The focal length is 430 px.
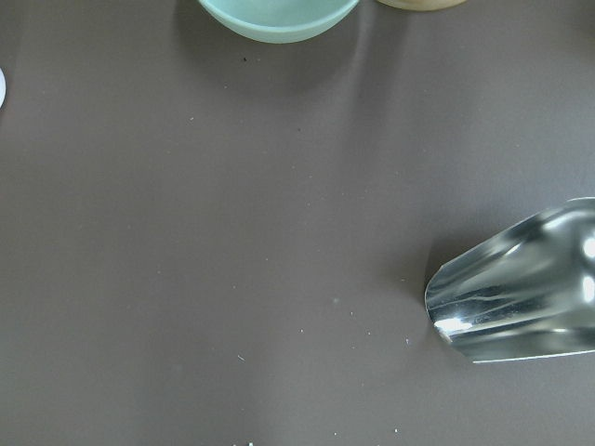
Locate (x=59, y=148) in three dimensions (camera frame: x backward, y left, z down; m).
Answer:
(-0.310, 0.172, -0.053)

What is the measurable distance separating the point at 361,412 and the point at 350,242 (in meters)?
0.120

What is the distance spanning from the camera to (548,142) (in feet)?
1.034

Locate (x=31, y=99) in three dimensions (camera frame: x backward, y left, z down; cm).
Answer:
(-31.2, 19.5, -8.9)

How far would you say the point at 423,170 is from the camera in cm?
31.3

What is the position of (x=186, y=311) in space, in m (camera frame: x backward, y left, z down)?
(-0.305, 0.080, 0.064)

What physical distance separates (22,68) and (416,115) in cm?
29.0

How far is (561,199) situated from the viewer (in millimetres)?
313

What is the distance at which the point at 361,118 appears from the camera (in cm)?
31.5

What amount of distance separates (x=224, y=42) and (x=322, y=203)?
0.139 metres

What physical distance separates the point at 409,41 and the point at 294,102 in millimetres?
97

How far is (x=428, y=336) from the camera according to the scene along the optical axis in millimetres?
307

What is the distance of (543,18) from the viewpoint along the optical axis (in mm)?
320

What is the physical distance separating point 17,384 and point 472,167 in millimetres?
360

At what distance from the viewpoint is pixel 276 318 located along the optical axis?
30.6cm

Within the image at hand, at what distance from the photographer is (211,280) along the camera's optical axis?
1.007ft

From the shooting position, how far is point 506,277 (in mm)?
287

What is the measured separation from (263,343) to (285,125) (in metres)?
0.157
